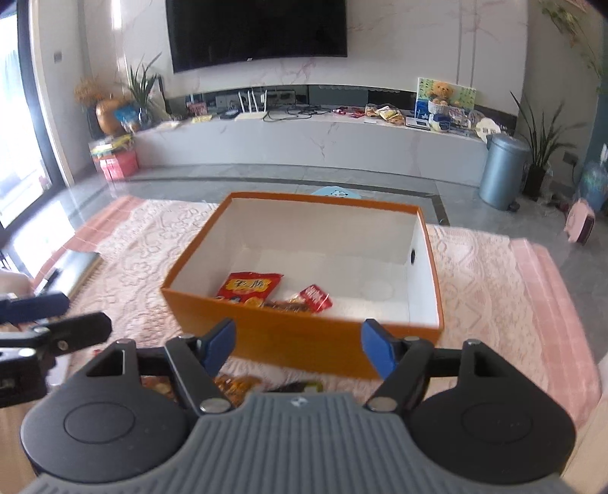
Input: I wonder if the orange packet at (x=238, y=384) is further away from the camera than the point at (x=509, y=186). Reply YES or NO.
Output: NO
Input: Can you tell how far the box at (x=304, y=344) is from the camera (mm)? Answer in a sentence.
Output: The range from the camera to the box at (x=304, y=344) is 277 mm.
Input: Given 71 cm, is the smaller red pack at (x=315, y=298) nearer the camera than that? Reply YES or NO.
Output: YES
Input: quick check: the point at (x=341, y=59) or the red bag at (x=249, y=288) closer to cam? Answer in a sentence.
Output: Between the point at (x=341, y=59) and the red bag at (x=249, y=288), the one that comes first in depth is the red bag at (x=249, y=288).
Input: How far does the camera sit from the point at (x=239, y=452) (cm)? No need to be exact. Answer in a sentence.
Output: The range from the camera to the point at (x=239, y=452) is 4 cm.
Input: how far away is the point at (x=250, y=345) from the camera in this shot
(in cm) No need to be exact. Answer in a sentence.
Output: The camera is separated from the point at (x=250, y=345) by 30 cm.
